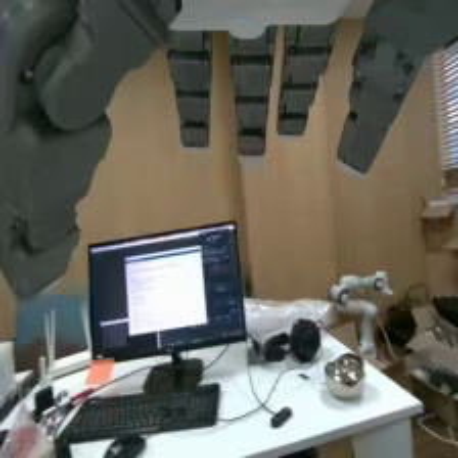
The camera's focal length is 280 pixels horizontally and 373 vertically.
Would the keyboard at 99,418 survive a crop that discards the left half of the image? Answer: no
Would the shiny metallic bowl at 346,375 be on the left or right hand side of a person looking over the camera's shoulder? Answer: right
